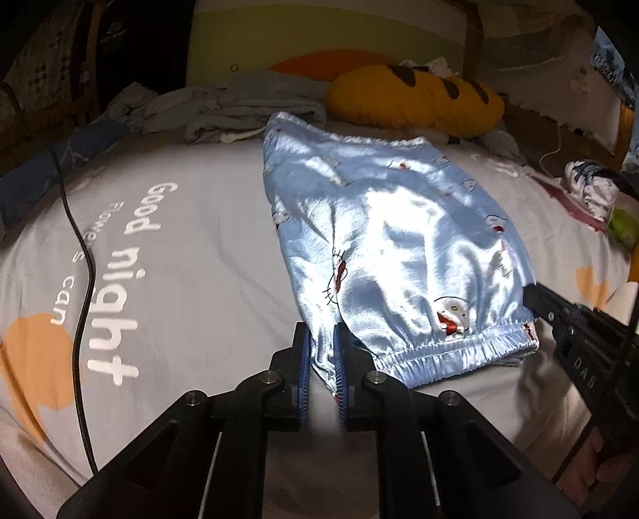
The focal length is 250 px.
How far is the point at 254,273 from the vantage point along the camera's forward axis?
0.138m

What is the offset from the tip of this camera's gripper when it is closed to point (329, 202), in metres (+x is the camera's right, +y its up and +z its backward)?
(0.007, 0.074, -0.017)

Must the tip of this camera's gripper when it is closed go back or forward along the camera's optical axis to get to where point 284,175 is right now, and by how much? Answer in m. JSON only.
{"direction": "forward", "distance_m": 0.065}

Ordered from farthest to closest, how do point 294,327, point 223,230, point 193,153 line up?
point 193,153, point 223,230, point 294,327

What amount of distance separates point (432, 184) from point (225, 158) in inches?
10.35

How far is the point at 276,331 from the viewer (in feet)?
0.373

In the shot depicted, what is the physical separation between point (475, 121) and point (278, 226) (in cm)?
84.2

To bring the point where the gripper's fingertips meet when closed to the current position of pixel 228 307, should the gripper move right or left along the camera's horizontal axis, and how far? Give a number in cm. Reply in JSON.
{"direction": "left", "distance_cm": 4.6}

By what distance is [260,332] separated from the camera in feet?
0.369

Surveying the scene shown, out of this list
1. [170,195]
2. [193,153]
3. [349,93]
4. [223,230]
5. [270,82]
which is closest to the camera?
[223,230]

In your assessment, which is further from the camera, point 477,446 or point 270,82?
point 270,82

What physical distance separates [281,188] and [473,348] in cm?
16.7

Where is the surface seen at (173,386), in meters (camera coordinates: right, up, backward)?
(-0.065, -0.053, -0.087)

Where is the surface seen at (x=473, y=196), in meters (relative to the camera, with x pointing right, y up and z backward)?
(0.171, 0.078, -0.228)

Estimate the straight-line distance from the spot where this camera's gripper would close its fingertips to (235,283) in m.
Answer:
0.052

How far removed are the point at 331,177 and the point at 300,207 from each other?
5.3 cm

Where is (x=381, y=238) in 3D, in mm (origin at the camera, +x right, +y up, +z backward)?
(32, 15, -123)

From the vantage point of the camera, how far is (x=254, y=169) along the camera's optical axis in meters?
0.259

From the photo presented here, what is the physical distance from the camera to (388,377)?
0.245 ft

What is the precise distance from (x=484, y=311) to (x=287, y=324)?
0.103 metres

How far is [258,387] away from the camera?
0.070 metres

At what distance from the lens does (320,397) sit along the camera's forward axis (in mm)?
94

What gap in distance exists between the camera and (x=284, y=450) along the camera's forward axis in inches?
2.97

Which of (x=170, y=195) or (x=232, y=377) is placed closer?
(x=232, y=377)

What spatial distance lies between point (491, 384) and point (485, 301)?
0.047m

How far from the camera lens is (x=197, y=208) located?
187mm

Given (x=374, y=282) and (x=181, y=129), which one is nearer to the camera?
(x=374, y=282)
